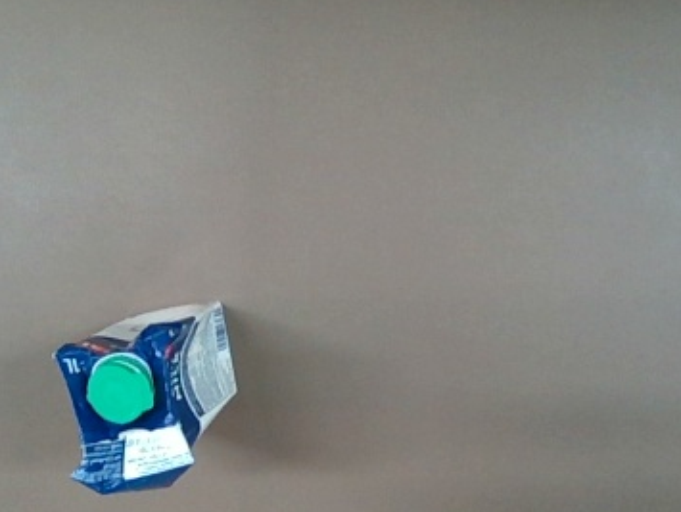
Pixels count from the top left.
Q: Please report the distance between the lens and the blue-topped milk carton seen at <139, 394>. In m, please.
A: 0.345 m
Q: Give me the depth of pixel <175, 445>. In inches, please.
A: 13.8 in
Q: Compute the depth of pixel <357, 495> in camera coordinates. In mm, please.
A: 547 mm
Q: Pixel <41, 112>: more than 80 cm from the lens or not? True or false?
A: False
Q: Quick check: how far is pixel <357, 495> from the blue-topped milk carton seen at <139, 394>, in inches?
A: 10.1 in
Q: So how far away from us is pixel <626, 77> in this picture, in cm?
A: 55.7 cm
